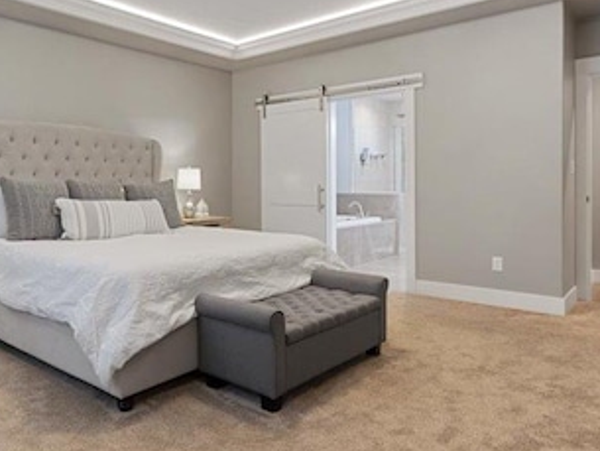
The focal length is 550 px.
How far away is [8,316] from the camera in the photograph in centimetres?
300

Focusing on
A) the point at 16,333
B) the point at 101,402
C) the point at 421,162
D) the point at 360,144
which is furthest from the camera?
the point at 360,144

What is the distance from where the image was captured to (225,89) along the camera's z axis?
6.33 meters

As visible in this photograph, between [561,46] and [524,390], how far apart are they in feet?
9.07

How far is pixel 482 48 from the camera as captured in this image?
15.9ft

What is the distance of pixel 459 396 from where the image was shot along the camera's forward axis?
288cm

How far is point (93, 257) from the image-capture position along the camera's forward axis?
2711 mm

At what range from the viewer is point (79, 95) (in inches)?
180

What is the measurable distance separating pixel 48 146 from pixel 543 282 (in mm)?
4045

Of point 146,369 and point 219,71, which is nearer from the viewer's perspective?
point 146,369

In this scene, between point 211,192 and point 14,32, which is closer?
point 14,32

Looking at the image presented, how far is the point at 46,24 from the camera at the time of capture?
4.16m

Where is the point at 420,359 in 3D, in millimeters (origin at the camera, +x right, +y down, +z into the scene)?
(646, 759, 3418)

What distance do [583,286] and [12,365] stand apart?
4567 mm

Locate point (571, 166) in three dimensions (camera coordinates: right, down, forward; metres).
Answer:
(2.09, -0.49, 4.87)

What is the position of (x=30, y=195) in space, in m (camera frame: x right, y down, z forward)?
(-1.83, -0.19, 3.43)

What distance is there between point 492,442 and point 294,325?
2.93 feet

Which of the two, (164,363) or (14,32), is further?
(14,32)

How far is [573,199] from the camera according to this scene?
5.01 m

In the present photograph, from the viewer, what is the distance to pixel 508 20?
4710 mm

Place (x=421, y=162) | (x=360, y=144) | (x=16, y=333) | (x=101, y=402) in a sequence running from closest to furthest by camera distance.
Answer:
(x=101, y=402), (x=16, y=333), (x=421, y=162), (x=360, y=144)

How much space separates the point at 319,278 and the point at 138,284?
1409mm

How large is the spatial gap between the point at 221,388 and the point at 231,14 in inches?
136
